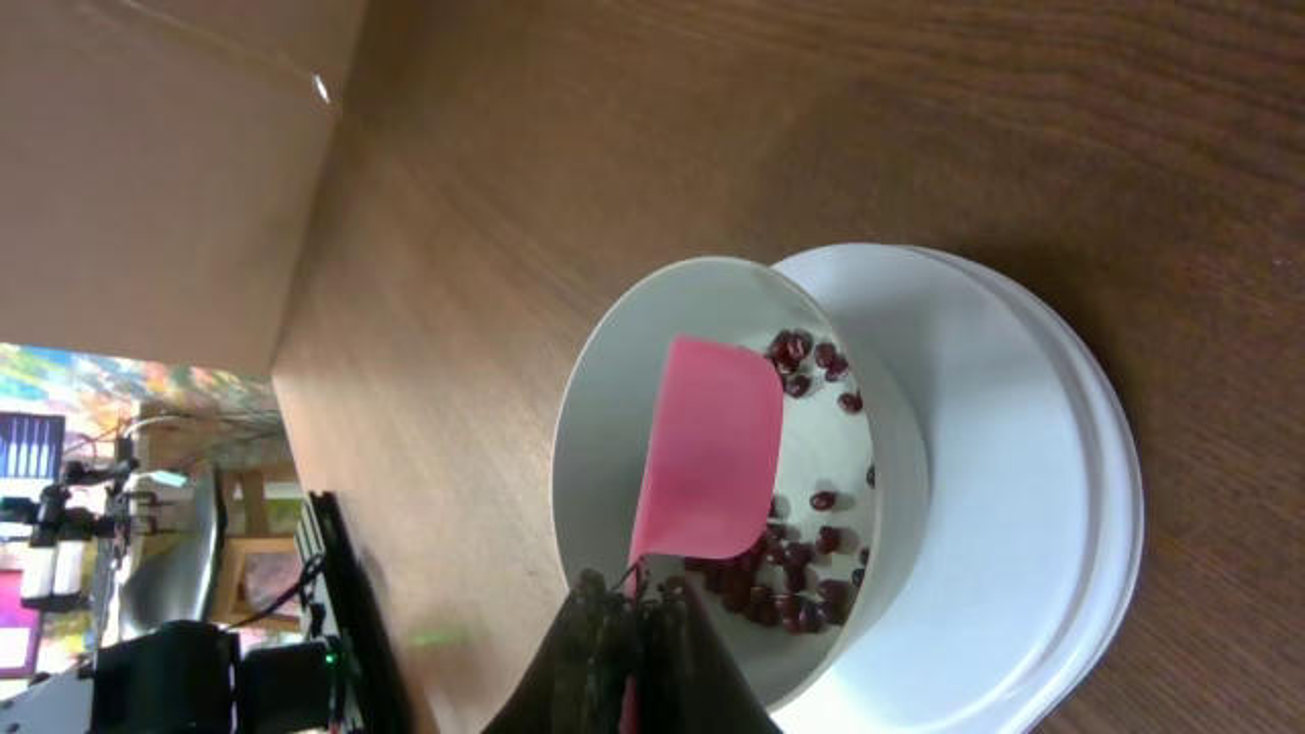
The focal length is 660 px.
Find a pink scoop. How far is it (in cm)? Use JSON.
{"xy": [718, 418], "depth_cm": 14.2}
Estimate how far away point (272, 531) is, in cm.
169.9
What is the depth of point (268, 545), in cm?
168.0
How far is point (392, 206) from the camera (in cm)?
62.4
